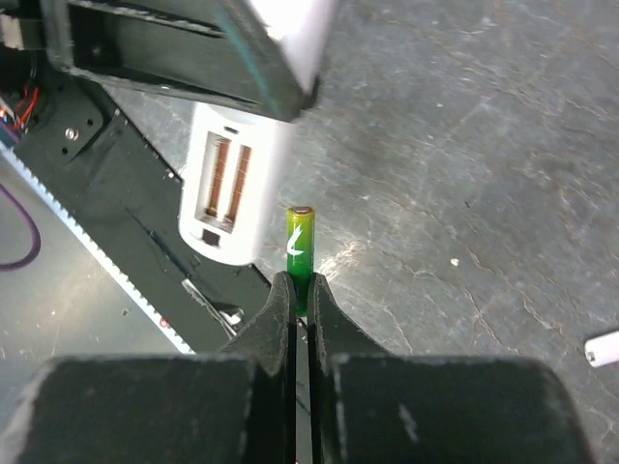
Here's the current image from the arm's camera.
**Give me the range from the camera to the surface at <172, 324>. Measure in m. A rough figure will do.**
0.40m.

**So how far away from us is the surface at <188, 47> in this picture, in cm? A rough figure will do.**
Approximately 13cm.

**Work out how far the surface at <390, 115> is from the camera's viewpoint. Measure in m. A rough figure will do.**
It's roughly 0.32m from the lens.

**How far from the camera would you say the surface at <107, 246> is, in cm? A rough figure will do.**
About 39cm.

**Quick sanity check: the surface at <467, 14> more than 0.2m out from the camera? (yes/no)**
yes

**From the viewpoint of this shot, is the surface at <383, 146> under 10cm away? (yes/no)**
no

